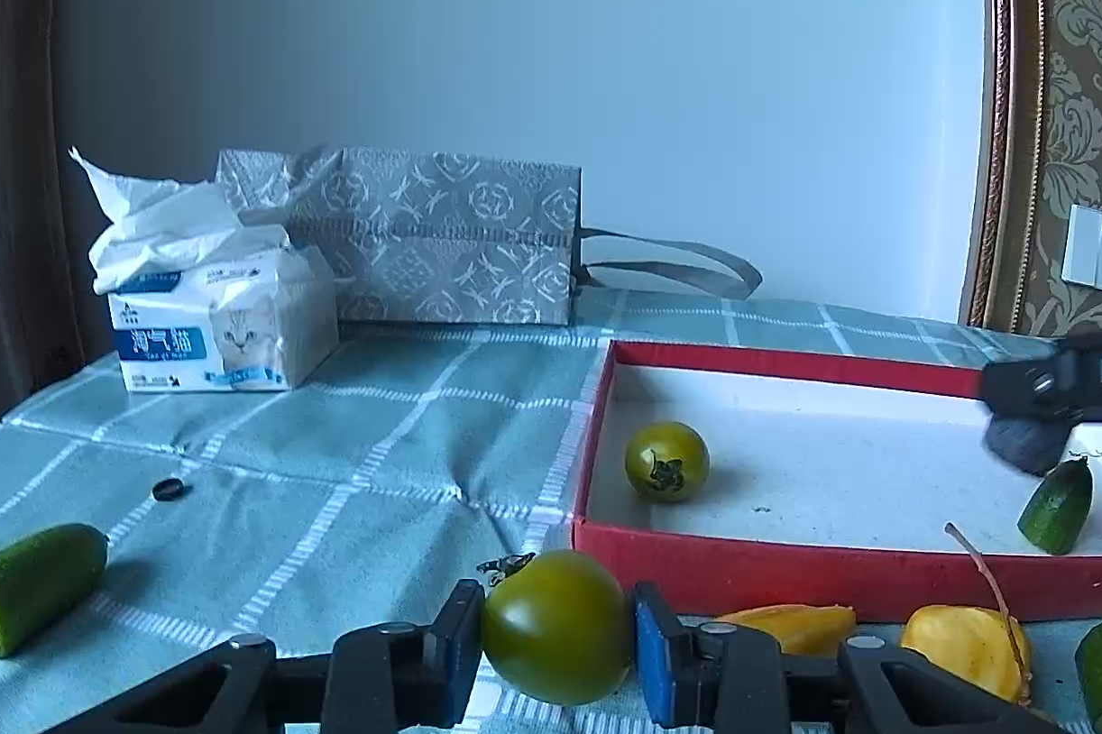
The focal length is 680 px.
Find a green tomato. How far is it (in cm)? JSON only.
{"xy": [555, 621], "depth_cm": 12.9}
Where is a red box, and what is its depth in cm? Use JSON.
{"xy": [841, 466], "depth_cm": 31.0}
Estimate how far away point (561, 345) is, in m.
0.458
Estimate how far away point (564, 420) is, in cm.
35.6
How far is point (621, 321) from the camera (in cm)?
50.3
